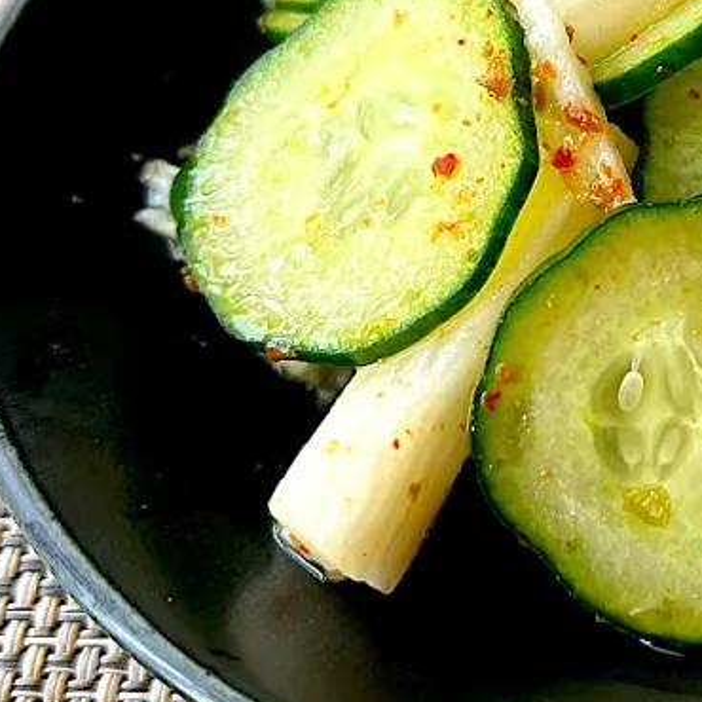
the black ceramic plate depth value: 27.8 cm
